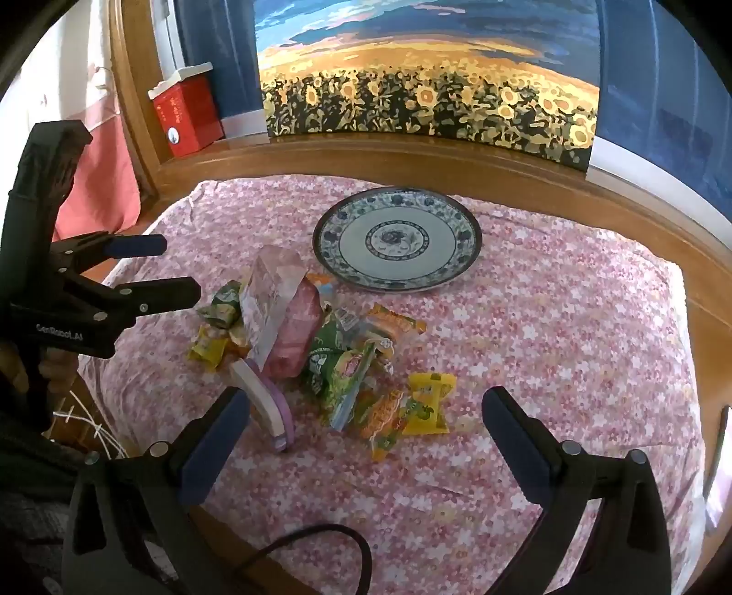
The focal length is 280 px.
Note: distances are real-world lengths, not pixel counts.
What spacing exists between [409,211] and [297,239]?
138mm

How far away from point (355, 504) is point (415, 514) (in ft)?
0.113

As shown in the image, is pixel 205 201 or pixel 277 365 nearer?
pixel 277 365

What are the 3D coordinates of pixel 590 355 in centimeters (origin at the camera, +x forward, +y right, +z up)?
(17.9, 18.8, -4.1)

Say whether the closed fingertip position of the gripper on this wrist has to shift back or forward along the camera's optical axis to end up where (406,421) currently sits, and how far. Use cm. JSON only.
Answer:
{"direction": "forward", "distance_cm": 2.3}

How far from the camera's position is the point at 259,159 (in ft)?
1.309

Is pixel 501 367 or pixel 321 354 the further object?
pixel 501 367

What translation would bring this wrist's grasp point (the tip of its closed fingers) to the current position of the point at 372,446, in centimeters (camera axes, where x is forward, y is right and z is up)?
(1.5, 0.2, -4.1)

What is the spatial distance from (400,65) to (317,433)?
406mm

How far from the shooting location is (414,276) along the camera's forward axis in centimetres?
25.8

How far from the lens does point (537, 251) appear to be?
0.264m

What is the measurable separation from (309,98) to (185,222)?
285 millimetres

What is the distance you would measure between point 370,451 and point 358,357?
6.1cm

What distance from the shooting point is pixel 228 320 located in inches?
7.97

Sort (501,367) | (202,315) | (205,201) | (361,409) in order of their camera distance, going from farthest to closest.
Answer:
(205,201)
(202,315)
(501,367)
(361,409)

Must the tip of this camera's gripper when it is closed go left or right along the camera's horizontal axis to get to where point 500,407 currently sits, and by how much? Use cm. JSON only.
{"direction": "right", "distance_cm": 4.5}

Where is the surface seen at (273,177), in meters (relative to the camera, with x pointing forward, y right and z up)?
(0.399, -0.149, 0.206)

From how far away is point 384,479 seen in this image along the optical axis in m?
0.143

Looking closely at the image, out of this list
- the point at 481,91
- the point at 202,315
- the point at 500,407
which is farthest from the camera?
the point at 481,91

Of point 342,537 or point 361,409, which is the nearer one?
point 342,537

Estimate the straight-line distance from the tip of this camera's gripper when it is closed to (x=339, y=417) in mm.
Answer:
46

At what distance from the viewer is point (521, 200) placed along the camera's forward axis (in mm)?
281

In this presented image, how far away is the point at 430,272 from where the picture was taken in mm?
259

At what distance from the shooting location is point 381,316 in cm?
20.5

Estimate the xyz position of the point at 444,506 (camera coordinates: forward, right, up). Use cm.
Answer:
(12.7, 4.5, -11.4)

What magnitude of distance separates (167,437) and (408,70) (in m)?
0.452

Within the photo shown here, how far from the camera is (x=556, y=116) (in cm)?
21.8
